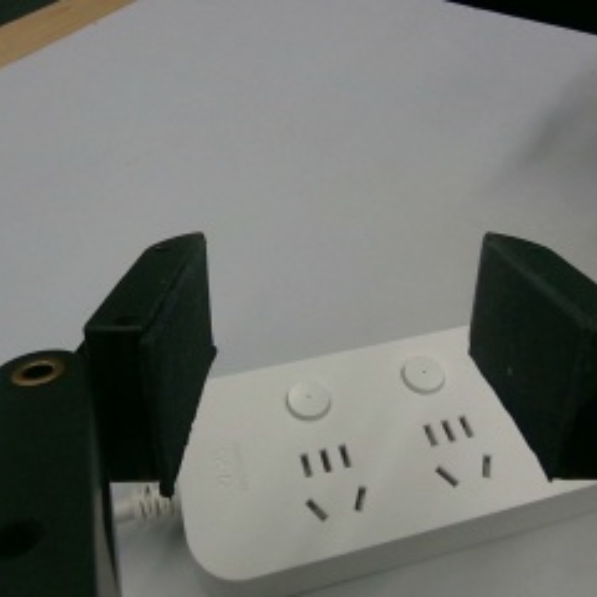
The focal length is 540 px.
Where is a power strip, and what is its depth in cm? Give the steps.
Position in the image: (361, 468)
Edge pixels: (367, 349), (412, 560)
Apparent size = √((412 − 367)² + (560 − 349)²) = 216 px
Actual size ≈ 7.1 cm
Depth = focal length × actual size / apparent size = 540 × 7.1 / 216 = 17.8 cm
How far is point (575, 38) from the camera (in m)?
0.43
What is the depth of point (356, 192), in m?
0.31
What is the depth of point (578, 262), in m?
0.27
